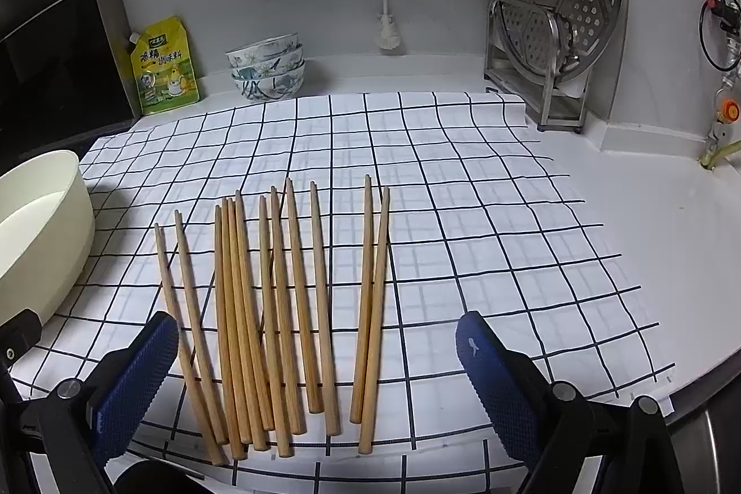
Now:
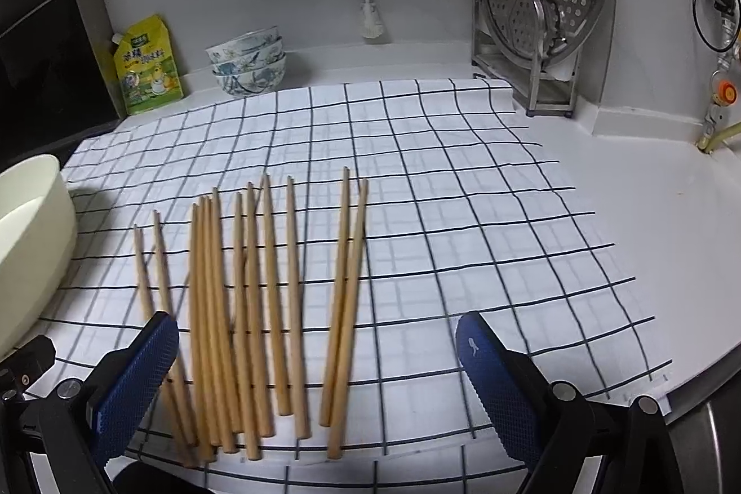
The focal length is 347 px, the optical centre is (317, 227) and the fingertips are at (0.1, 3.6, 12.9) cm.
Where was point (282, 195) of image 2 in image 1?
[306, 200]
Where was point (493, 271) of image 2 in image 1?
[510, 278]
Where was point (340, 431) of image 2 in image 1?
[371, 428]
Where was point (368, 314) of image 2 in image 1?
[394, 316]
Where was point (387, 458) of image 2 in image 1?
[415, 453]
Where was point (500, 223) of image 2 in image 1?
[516, 233]
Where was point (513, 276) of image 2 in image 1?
[528, 282]
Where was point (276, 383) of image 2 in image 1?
[306, 382]
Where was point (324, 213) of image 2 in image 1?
[348, 219]
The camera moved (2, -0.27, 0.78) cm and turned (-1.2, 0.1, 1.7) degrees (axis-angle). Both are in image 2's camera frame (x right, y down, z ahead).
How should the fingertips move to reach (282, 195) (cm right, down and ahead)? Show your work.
Same point in image 1: (306, 200)
Lens distortion: small
Without the rotation = (306, 200) rotated by (1.2, -0.1, -1.7) degrees = (304, 193)
Shift in x = 304 - 282 = 22 px
Pixels from centre = 304 - 317 = -13 px
Depth = (focal length · move right - pixels from centre · move ahead) / shift = (347 · 2 - (-13) · 0.78) / 22 = (694 - (-10.14)) / 22 = 704.14 / 22 = 32.0 cm
Right of the camera = (x - centre x) · depth / focal length = (282 - 317) · 32.0 / 347 = -3.2 cm
Down from the camera = (y - centre y) · depth / focal length = (195 - 227) · 32.0 / 347 = -3.0 cm
From the fingertips = (right, down, depth) - fingertips = (-3.2, -3.0, 32.0) - (0.1, 3.6, 12.9) = (-3.3, -6.6, 19.1) cm
Would the fingertips close on that exact spot? no
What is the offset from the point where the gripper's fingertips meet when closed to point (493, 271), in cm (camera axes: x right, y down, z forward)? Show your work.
Same point in image 1: (510, 278)
Lens distortion: too large to triangulate
Depth ≈ 22.2 cm
Right of the camera ≈ 12.5 cm
Down from the camera ≈ 3.1 cm
From the fingertips = (right, down, depth) - fingertips = (12.5, 3.1, 22.2) - (0.1, 3.6, 12.9) = (12.4, -0.5, 9.3) cm
Would the fingertips close on that exact spot? no
